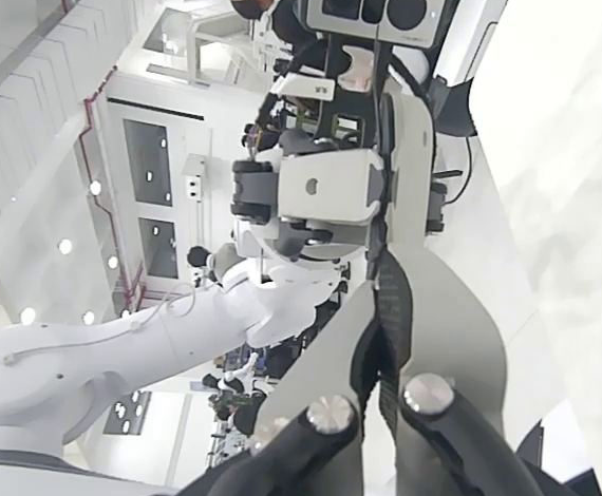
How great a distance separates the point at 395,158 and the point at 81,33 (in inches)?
230.17

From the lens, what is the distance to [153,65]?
19.514ft

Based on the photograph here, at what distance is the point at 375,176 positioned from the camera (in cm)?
12.4

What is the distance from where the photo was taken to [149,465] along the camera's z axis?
5.335m

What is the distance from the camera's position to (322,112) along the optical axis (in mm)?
247

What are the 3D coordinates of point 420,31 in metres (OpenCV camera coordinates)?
(0.059, -0.099, 0.221)

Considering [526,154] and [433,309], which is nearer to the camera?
[433,309]

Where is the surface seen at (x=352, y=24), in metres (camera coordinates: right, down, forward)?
(0.027, -0.099, 0.221)

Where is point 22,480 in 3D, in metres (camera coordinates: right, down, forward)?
(-0.225, 0.198, 0.428)

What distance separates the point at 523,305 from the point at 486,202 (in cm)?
60.2

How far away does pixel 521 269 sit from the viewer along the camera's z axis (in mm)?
1652

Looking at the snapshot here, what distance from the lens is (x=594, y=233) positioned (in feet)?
0.907

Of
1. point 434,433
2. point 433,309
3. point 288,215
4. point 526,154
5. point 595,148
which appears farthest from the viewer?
point 526,154

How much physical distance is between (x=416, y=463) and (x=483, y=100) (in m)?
0.485

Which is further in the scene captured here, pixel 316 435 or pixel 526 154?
pixel 526 154

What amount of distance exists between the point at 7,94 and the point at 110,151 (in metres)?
1.475

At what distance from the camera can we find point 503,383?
89mm

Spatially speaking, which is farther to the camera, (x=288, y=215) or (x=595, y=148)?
(x=595, y=148)

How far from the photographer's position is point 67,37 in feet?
16.741

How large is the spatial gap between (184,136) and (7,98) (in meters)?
1.753

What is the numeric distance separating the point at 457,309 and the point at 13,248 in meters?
5.757

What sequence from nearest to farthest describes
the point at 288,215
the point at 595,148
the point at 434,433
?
the point at 434,433 < the point at 288,215 < the point at 595,148

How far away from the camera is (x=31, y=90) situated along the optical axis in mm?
4859
